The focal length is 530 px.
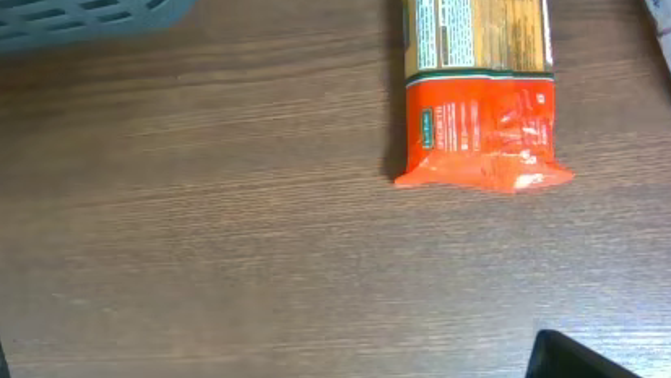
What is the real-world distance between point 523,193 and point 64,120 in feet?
1.02

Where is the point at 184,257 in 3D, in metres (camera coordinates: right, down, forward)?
(-0.100, 0.045, 0.340)

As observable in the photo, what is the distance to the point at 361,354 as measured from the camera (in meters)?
0.33

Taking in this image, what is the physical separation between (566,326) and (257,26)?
27.2 centimetres

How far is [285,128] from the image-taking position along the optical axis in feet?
1.14

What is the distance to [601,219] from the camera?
1.123ft

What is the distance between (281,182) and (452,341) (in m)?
0.14

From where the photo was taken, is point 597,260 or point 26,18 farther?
point 597,260

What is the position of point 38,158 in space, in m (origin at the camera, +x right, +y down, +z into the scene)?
(-0.209, -0.021, 0.347)

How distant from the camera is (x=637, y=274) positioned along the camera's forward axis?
339mm

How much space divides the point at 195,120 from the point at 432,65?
0.16 m

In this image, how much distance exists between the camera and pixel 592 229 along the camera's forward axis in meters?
0.34

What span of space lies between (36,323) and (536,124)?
34.1 cm

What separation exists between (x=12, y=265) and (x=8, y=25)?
163 mm

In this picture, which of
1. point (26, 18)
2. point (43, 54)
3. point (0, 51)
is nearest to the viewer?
point (26, 18)

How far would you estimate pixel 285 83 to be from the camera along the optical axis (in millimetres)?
352

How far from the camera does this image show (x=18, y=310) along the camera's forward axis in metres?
0.34

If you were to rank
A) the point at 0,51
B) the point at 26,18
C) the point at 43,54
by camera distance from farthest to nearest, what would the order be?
the point at 43,54 > the point at 0,51 > the point at 26,18

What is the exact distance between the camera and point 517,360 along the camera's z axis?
13.15 inches

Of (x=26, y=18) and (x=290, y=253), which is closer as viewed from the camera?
(x=26, y=18)

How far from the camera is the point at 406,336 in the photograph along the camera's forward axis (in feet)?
1.10

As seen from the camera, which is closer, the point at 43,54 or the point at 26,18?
the point at 26,18

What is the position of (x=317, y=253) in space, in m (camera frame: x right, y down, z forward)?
(-0.012, 0.041, 0.340)
